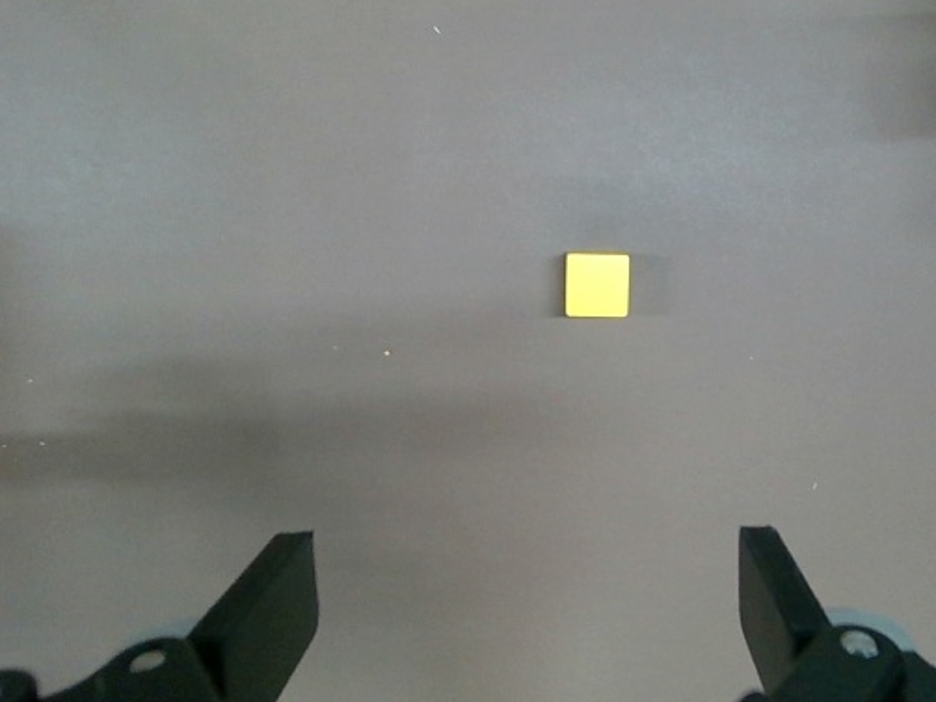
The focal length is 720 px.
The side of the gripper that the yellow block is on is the right.
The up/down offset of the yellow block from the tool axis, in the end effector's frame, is 1.6 centimetres up.
